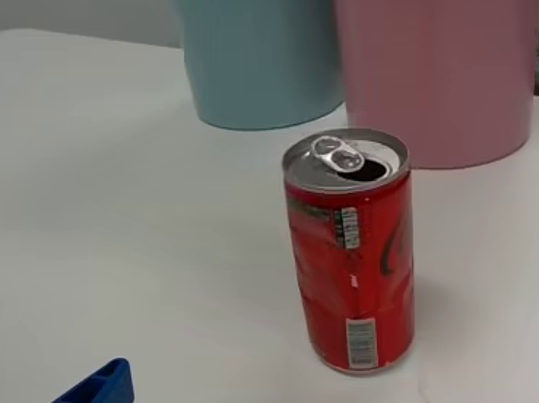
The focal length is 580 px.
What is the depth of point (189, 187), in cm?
43.5
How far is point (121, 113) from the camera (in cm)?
57.4
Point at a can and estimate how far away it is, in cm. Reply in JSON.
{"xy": [349, 250], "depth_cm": 22.7}
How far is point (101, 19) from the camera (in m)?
1.610
